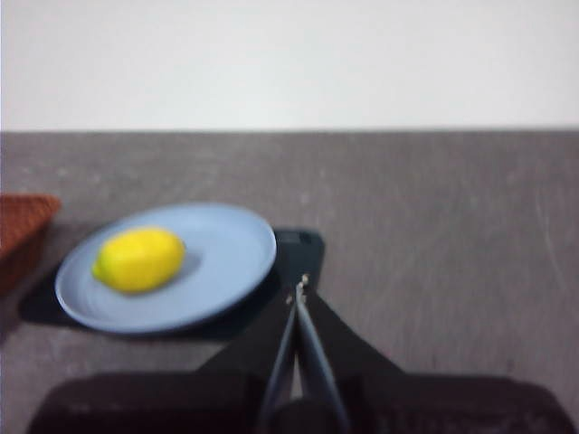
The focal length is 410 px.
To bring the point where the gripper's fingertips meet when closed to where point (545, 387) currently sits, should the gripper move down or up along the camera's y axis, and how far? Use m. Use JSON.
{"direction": "down", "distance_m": 0.091}

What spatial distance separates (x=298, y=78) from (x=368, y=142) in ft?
0.57

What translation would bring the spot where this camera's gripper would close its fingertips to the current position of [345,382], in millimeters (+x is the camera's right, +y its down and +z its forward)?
(7, -1, -52)

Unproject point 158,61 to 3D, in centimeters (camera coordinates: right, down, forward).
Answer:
(-25.4, -28.4, 75.5)

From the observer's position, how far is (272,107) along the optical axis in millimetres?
768

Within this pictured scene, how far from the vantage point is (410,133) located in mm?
737

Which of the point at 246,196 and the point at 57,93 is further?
the point at 57,93

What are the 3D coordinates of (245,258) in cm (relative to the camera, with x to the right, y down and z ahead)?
(-5.2, 4.4, 41.8)

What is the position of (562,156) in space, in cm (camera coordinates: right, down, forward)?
(39.3, -8.7, 60.7)

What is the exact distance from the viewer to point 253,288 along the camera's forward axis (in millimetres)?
354

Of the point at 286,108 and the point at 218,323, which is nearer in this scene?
the point at 218,323

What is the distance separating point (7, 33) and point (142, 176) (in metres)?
0.44

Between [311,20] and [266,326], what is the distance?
680mm

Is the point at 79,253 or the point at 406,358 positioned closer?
the point at 406,358

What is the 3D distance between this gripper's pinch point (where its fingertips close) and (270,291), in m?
0.26

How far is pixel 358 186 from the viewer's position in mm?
564

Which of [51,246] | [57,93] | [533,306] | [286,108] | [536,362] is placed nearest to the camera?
[536,362]

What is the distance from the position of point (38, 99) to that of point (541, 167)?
92.0 centimetres

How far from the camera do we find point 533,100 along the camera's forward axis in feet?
2.29

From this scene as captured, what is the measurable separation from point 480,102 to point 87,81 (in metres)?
0.73

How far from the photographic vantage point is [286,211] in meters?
0.52

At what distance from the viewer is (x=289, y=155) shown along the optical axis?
26.54 inches

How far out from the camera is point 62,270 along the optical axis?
1.257 ft

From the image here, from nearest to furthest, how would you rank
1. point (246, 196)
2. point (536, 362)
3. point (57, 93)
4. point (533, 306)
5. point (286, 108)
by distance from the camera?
point (536, 362)
point (533, 306)
point (246, 196)
point (286, 108)
point (57, 93)

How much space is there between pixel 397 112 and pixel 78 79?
613mm

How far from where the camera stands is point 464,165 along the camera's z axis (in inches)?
23.69

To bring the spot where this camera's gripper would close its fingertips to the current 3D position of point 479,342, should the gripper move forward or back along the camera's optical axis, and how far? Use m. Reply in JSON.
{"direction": "forward", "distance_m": 0.200}
